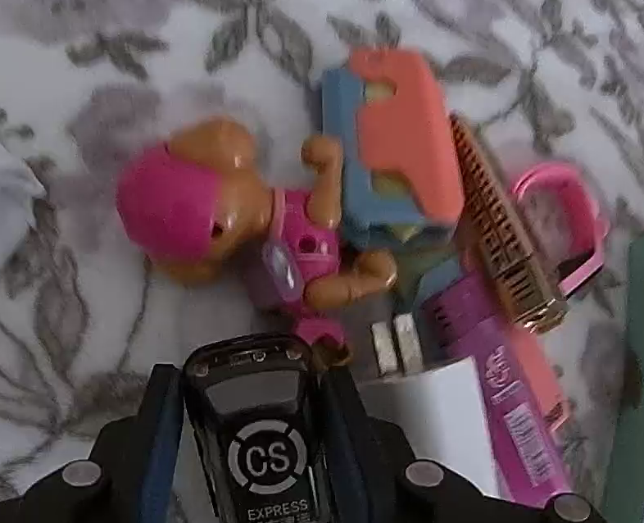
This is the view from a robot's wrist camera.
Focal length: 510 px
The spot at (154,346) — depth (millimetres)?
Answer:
~141 millimetres
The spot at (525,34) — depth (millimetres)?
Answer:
~224 millimetres
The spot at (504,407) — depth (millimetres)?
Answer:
~137 millimetres
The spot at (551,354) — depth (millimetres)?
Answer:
~183 millimetres
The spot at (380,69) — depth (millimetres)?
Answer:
~163 millimetres
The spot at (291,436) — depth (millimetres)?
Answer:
~111 millimetres
